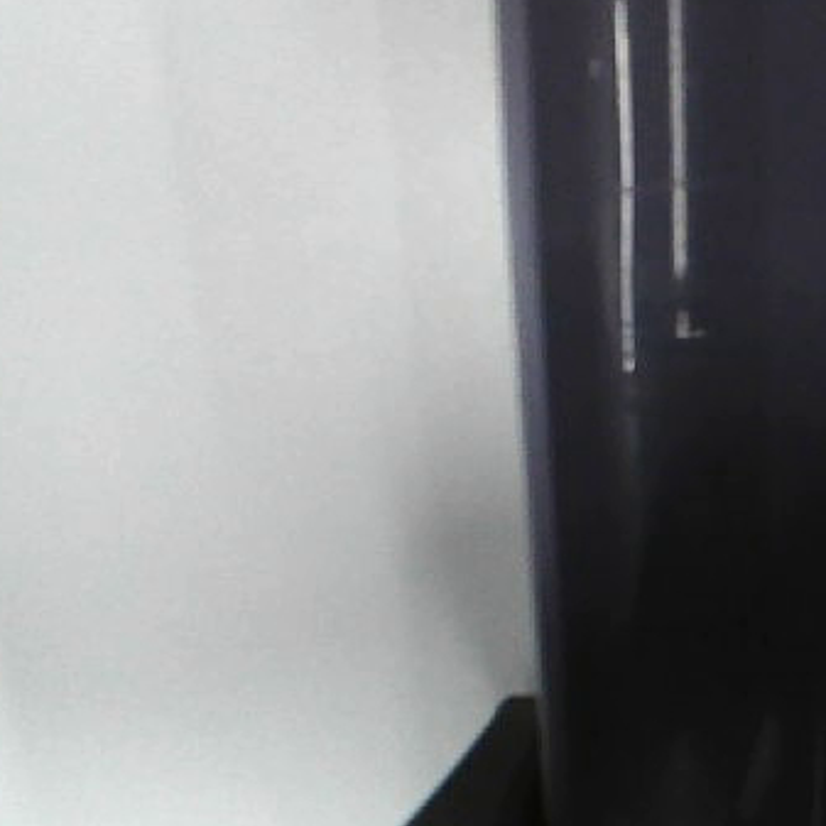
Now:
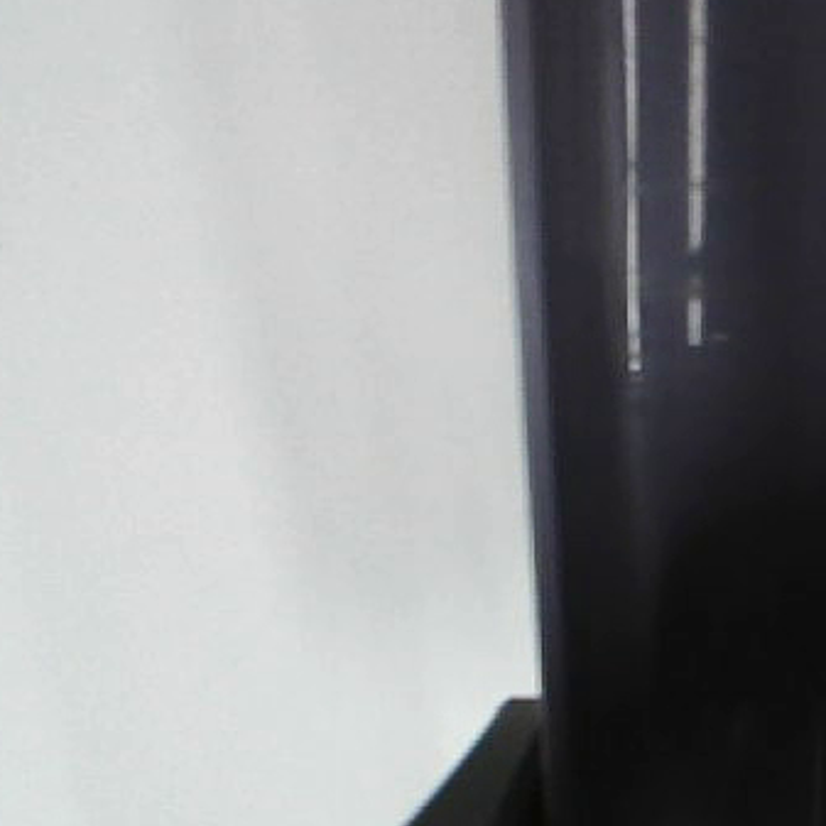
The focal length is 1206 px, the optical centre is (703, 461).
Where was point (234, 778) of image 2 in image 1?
out of view
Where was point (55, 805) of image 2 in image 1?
out of view
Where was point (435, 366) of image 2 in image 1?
[71, 310]
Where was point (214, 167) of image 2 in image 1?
out of view
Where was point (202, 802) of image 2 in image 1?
out of view
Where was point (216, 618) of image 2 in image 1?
out of view
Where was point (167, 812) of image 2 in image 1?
out of view
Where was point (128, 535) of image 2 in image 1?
out of view
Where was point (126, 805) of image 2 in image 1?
out of view
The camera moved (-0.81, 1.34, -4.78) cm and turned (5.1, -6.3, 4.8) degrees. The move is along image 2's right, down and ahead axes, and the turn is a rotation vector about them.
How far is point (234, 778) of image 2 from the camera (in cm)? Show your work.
Match in image 1: out of view, so can't triangulate
Estimated depth ≈ 18.1 cm
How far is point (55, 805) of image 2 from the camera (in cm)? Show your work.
Match in image 1: out of view, so can't triangulate
Estimated depth ≈ 18.6 cm
